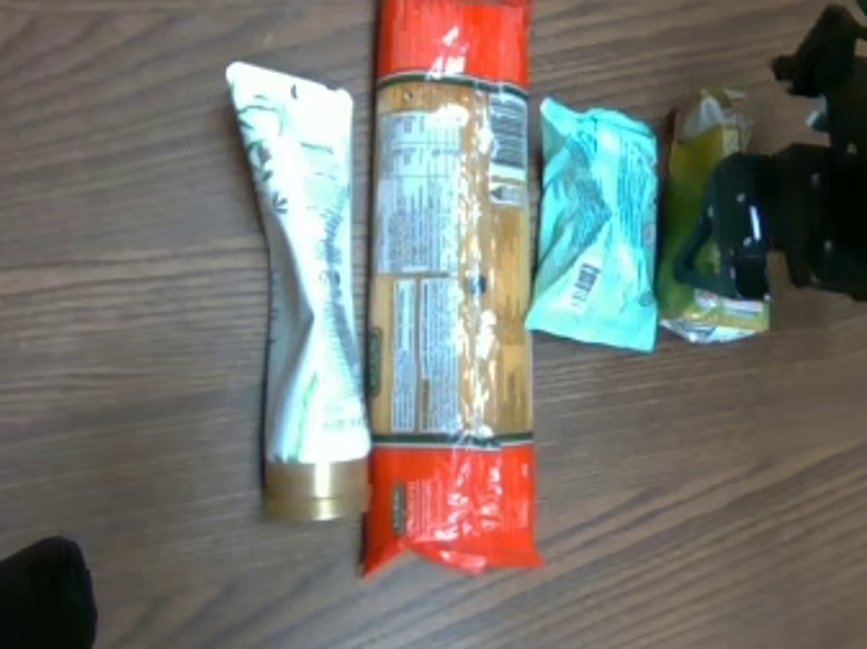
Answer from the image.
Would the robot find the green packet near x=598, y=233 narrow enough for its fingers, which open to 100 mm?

yes

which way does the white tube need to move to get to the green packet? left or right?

right

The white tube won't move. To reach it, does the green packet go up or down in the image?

up

